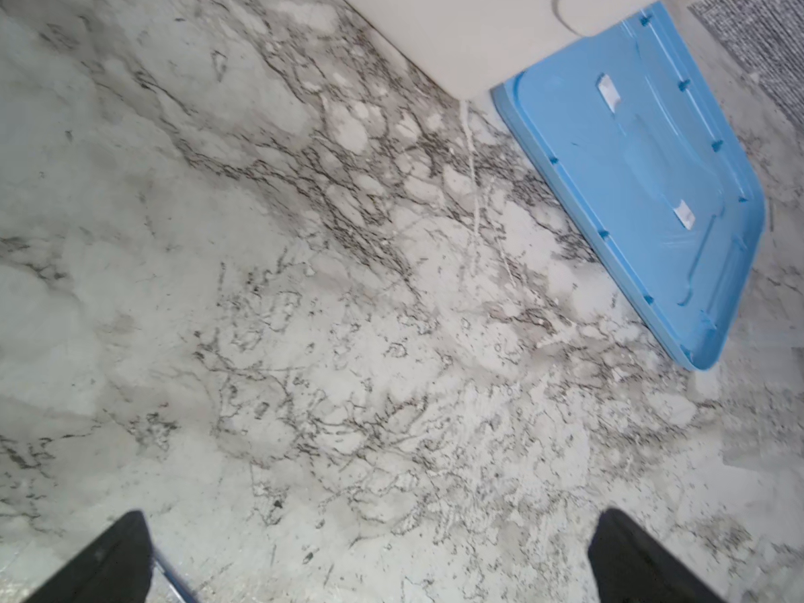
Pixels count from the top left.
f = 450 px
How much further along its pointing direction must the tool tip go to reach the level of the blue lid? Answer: 36.0 cm
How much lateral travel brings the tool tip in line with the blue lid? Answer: 22.5 cm right
